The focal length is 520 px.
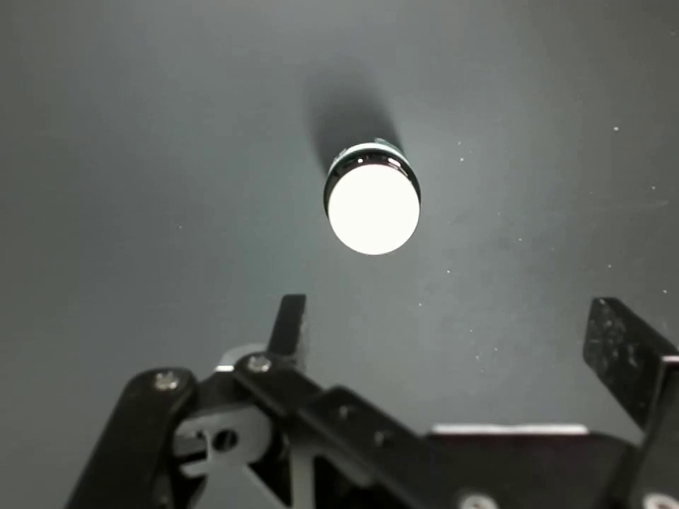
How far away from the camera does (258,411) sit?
0.353 ft

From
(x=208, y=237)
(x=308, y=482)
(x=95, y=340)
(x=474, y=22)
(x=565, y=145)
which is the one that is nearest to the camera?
(x=308, y=482)

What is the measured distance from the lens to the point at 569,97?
0.400 metres

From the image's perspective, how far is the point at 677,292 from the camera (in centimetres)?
44.9

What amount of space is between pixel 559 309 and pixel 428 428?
0.168m

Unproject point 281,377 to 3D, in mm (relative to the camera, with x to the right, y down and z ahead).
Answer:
(-12, 26, 110)

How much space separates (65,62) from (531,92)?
35.9 centimetres

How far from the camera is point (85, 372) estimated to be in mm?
492

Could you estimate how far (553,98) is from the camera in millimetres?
401

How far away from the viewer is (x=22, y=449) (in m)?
0.522

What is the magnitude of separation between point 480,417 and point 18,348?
1.432 ft

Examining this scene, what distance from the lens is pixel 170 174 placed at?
1.407ft

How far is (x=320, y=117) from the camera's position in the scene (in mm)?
411

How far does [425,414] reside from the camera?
0.498 m

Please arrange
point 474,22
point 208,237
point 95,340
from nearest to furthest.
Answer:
1. point 474,22
2. point 208,237
3. point 95,340

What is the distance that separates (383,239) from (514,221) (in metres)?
0.170

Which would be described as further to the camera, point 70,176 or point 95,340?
point 95,340

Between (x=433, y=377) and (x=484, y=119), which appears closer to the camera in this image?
(x=484, y=119)

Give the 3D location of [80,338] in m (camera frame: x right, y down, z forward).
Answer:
(-0.236, 0.077, 0.480)

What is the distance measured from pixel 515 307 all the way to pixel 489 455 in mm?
393

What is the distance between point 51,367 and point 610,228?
51.6 centimetres

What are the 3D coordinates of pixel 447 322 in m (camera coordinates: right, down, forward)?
(0.098, 0.061, 0.466)

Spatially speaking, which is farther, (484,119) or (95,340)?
(95,340)
